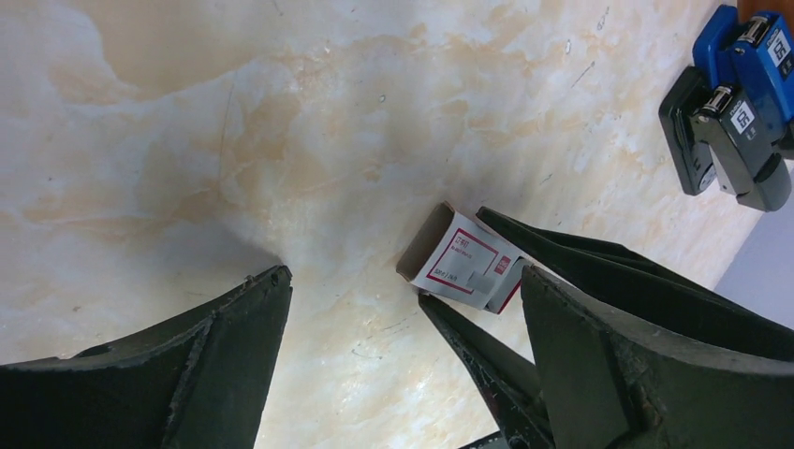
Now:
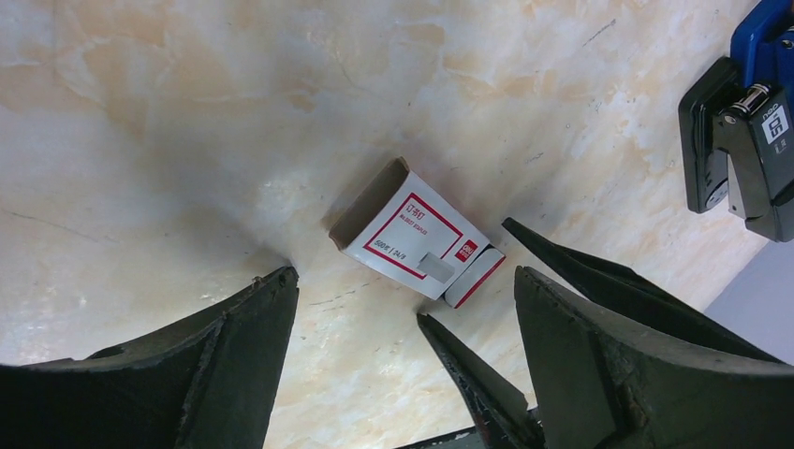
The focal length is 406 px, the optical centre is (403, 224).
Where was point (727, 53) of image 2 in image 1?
[692, 63]
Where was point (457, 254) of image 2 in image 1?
[495, 269]
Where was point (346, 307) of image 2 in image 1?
[411, 326]
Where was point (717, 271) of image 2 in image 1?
[724, 243]
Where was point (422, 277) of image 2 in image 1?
[470, 292]
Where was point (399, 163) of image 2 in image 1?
[444, 206]
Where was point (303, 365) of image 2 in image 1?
[381, 381]
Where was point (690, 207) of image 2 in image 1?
[685, 191]
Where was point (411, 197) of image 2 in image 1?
[458, 231]
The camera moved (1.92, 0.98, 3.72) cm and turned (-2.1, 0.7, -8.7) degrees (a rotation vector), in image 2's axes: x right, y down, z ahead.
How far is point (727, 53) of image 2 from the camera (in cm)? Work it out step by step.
Match in image 1: (692, 63)
Lens distortion: small
With the camera's turn undone = (692, 63) rotated by (2.1, -0.7, 8.7) degrees = (711, 93)
Shift in y = 93 - 53 = 40 px
Pixels from centre = 93 - 224 = -131 px
Depth = (focal length * move down - pixels from centre * move ahead) / shift = (406 * 0.98 - (-131) * 3.72) / 40 = (397.88 - (-487.32)) / 40 = 885.2 / 40 = 22.1 cm
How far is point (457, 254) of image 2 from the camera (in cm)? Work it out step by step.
Match in image 1: (495, 269)
Lens distortion: small
With the camera's turn undone = (495, 269) rotated by (2.1, -0.7, 8.7) degrees = (483, 267)
Shift in x = 483 - 457 = 26 px
Pixels from centre = 483 - 403 = 80 px
Depth = (focal length * move right - pixels from centre * move ahead) / shift = (406 * 1.92 - 80 * 3.72) / 26 = (779.52 - 297.6) / 26 = 481.92 / 26 = 18.5 cm
